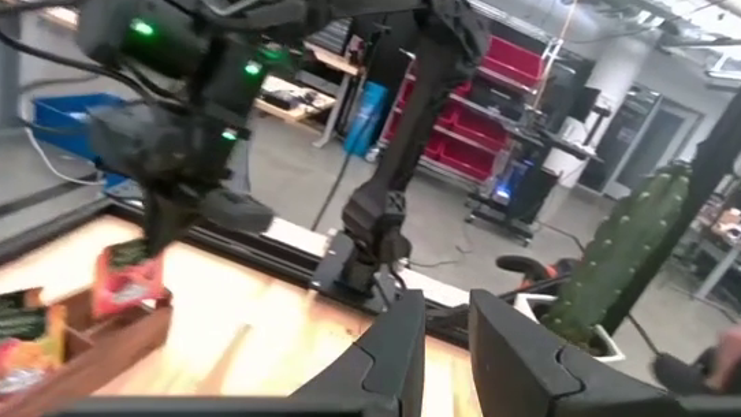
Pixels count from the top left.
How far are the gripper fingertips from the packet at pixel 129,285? about 38.8 centimeters
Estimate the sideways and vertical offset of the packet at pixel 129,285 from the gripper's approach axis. 26.2 centimeters to the left / 12.2 centimeters down
